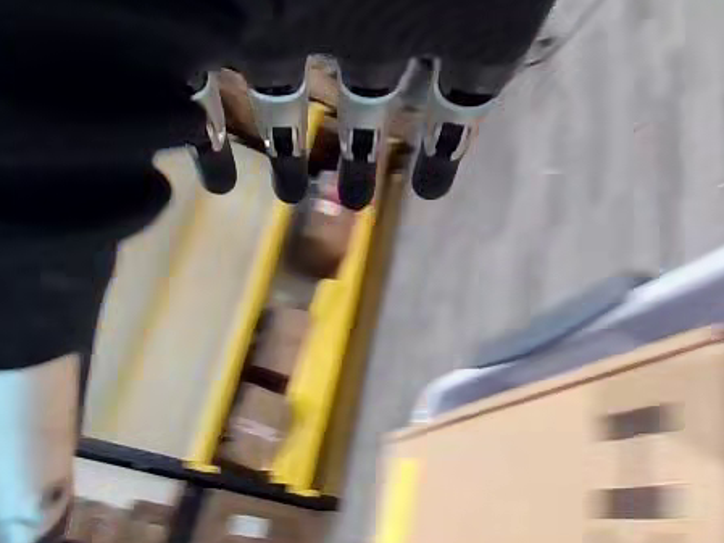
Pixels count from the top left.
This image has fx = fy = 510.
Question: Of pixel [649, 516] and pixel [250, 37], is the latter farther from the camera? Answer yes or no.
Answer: No

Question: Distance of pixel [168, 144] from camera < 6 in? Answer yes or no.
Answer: Yes

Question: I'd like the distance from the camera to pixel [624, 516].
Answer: Approximately 7.9 in

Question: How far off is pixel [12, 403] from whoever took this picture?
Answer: Approximately 3.7 in

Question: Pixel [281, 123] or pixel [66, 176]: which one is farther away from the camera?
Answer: Pixel [281, 123]

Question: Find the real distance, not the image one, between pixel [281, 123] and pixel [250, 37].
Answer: Approximately 4.3 in

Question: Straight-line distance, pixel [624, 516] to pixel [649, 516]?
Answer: Approximately 0.4 in

